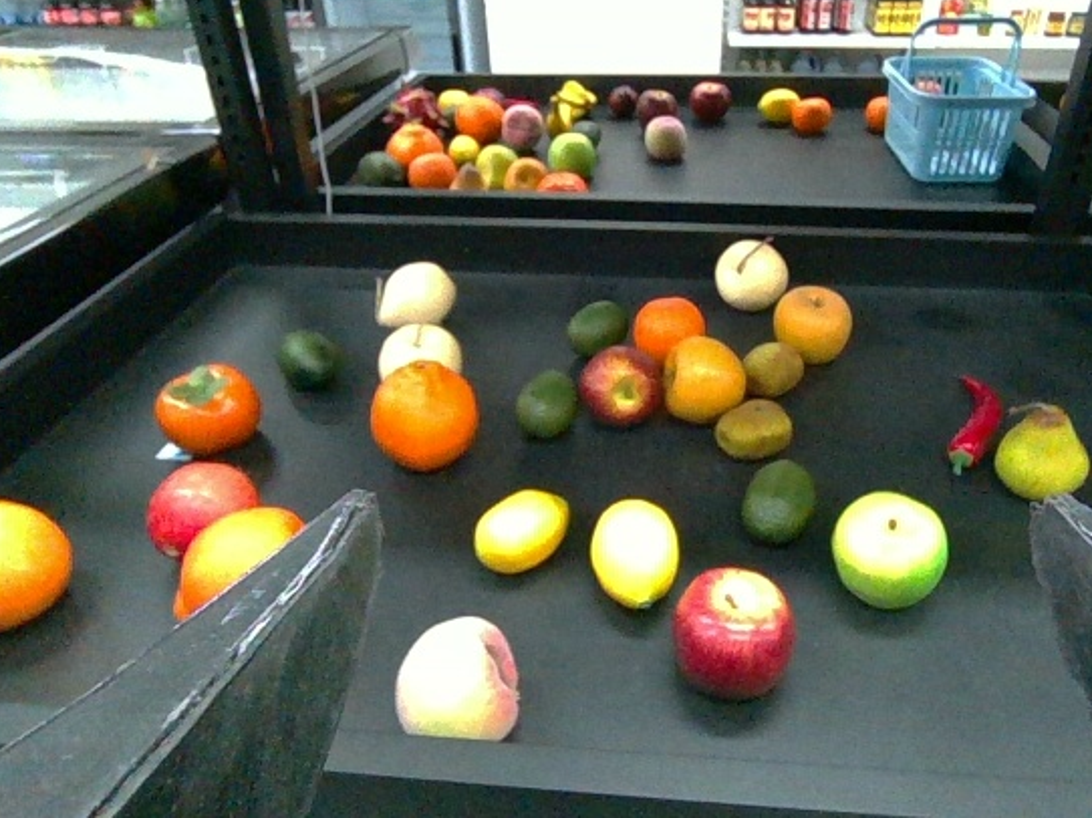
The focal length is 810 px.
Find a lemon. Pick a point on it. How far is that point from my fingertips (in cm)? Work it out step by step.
Where the fingertips would meet: at (697, 525), depth: about 10.0 cm
Lemon: at (520, 530), depth: about 62.3 cm
Forward = object depth - fingertip depth = 62.3 - 10.0 = 52.3 cm
Right of the fingertips: about -9.6 cm
Down from the fingertips: about 12.2 cm
Distance = sqrt(forward^2 + right^2 + down^2) = sqrt(52.3^2 + (-9.6)^2 + 12.2^2) = 54.6 cm
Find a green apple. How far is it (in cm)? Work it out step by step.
Pixel: (887, 536)
Edges: (836, 524), (942, 577)
Span in the image = sqrt((942 - 836)^2 + (577 - 524)^2) = 119 px
Physical span: about 8.3 cm
Distance = focal length * physical span / span in the image = 810 * 8.3 / 119 = 56.5 cm
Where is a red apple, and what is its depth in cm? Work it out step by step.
Pixel: (736, 625)
Edges: (734, 567), (734, 700)
Span in the image = 700 - 567 = 133 px
Physical span: about 8.4 cm
Distance = focal length * physical span / span in the image = 810 * 8.4 / 133 = 51.2 cm
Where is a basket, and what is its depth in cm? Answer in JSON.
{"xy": [953, 103], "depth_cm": 132.8}
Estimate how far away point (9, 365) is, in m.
0.749
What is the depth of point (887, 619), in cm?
59.1
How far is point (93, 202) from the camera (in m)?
0.934
